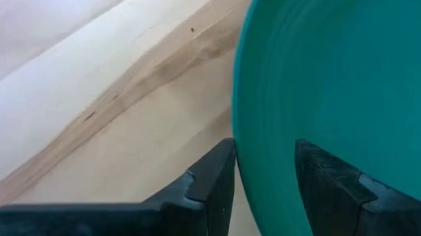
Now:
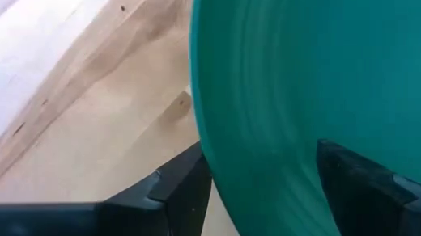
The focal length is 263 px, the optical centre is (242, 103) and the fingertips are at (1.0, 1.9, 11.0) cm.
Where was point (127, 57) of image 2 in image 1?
[190, 69]
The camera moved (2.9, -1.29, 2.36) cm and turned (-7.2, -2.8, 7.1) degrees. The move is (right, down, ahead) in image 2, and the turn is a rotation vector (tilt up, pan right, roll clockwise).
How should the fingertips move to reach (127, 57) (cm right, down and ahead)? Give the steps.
In image 1: (190, 69)
Lens distortion: small
Without the rotation = (190, 69) rotated by (7.2, 2.8, -7.1) degrees = (196, 41)
Disparity in x = 196 - 127 = 69 px
Pixels from centre = 196 - 242 = -46 px
Depth = (focal length * move right - pixels from centre * move ahead) / disparity = (263 * 2.9 - (-46) * 2.36) / 69 = (762.7 - (-108.56)) / 69 = 871.26 / 69 = 12.6 cm
Right of the camera = (x - centre x) * depth / focal length = (127 - 242) * 12.6 / 263 = -5.5 cm
Down from the camera = (y - centre y) * depth / focal length = (57 - 103) * 12.6 / 263 = -2.2 cm
Offset = (right, down, depth) - fingertips = (-5.5, -2.2, 12.6) - (1.0, 1.9, 11.0) = (-6.5, -4.1, 1.6) cm
Would closing now pinch that exact spot? no
